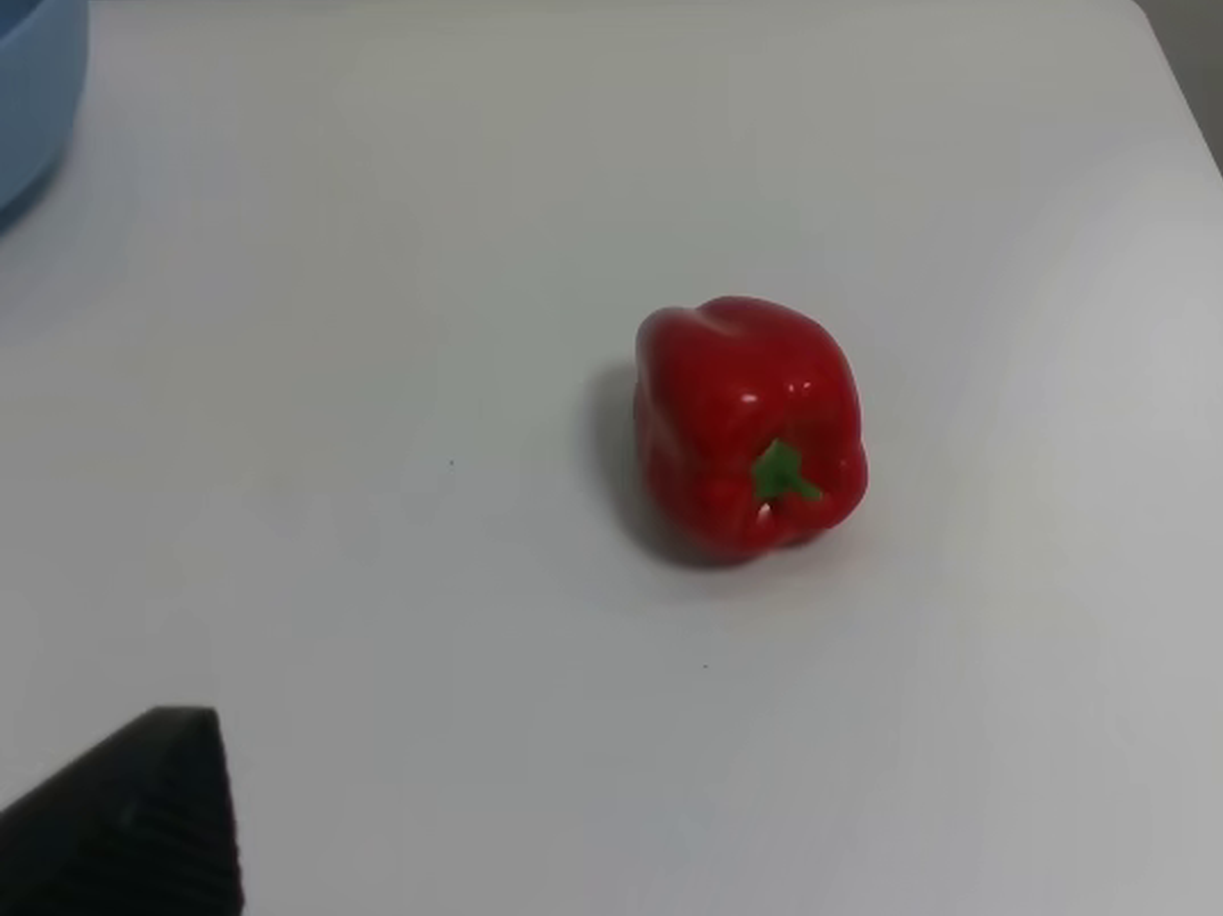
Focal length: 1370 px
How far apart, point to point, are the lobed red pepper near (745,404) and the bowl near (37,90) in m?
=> 0.274 m
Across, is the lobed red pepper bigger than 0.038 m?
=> Yes
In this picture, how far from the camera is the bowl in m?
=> 0.477 m
